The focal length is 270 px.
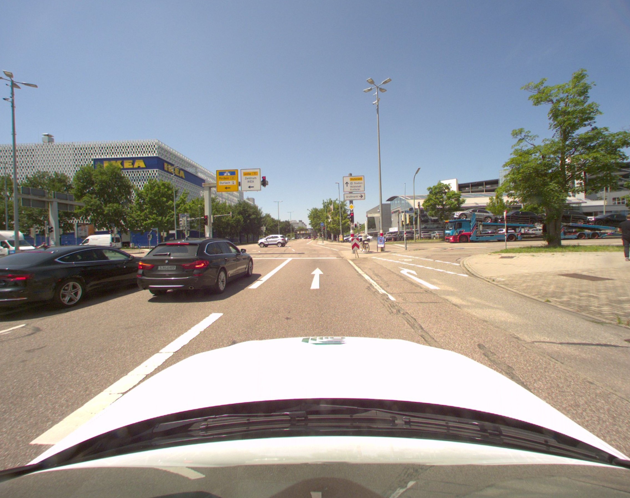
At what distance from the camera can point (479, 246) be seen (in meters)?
25.5

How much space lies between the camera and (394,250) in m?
22.8

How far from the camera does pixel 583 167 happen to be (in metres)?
17.7

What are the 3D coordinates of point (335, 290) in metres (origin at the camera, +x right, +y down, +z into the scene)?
(0.58, 1.13, 7.49)

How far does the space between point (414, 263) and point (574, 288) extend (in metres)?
7.34

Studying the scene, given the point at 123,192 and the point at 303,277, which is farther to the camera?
the point at 123,192

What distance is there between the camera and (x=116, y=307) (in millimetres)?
5944

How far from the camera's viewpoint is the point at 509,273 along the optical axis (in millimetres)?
9765

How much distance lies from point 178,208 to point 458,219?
54.1 metres

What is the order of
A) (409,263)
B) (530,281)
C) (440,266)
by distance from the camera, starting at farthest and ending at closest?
(409,263), (440,266), (530,281)

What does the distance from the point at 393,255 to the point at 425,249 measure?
671cm

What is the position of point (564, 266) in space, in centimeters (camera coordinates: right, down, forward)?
(977, 68, 1038)

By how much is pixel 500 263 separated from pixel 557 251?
689 cm

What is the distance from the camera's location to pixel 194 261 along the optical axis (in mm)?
6264

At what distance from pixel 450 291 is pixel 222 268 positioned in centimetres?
628

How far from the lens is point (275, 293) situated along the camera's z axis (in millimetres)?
7281

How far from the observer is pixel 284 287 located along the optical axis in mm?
8145

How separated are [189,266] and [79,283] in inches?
114

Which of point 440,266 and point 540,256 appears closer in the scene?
point 440,266

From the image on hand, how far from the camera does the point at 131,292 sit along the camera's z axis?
7.93m

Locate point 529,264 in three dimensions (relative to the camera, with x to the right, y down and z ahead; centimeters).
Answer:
(947, 67, 1170)

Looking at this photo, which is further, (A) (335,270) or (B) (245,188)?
(B) (245,188)

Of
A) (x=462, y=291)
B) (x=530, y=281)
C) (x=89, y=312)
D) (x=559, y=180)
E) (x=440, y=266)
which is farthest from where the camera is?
(x=559, y=180)
